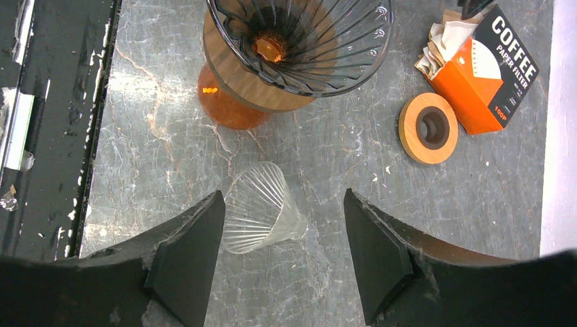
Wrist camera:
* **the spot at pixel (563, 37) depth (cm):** 56
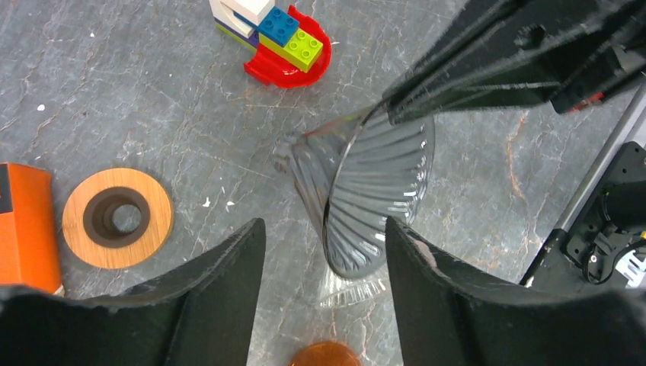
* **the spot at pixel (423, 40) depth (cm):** 44
